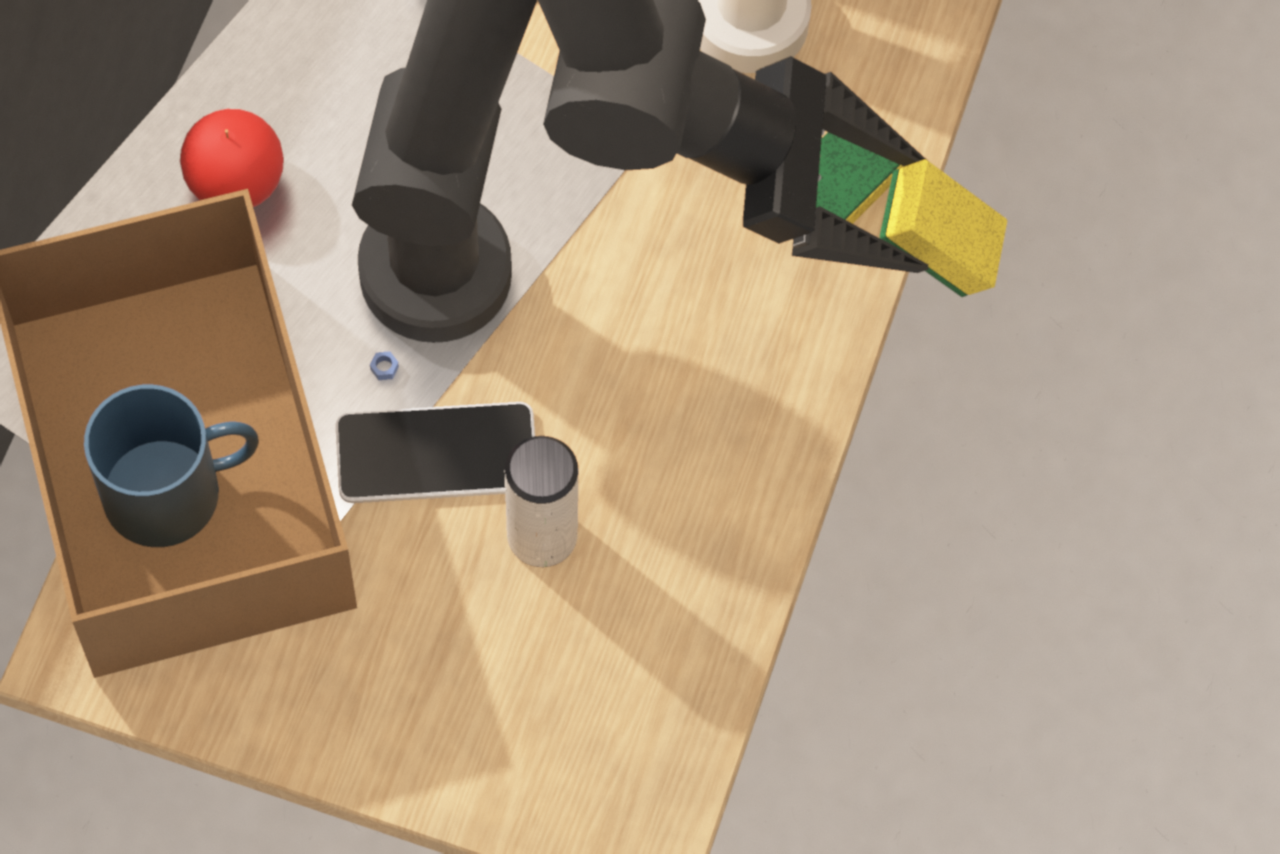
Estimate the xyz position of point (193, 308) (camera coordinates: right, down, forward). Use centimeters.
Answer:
(-34.5, -9.2, 254.1)

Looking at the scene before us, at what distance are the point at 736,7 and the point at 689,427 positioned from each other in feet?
1.119

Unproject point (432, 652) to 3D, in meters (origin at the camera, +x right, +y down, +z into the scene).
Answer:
(-0.154, 0.167, 2.438)

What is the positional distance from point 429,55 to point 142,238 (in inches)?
14.66

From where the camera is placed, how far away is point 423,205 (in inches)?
92.28

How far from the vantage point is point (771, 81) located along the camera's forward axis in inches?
88.43

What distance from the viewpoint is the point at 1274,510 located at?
11.313 feet

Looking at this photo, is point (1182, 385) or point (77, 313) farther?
point (1182, 385)

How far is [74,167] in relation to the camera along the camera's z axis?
11.021ft

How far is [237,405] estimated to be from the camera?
250.9cm

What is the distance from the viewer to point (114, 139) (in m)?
3.464

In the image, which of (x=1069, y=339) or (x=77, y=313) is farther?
(x=1069, y=339)

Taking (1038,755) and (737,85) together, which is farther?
(1038,755)

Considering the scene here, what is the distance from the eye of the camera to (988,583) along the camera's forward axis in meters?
3.408

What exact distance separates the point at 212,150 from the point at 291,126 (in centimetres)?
10.8

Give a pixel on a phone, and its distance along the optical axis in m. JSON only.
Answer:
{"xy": [428, 451], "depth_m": 2.492}

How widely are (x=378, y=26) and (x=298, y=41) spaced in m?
0.065

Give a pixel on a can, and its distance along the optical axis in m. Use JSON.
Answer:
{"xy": [542, 500], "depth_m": 2.346}

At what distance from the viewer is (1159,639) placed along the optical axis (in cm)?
338.7
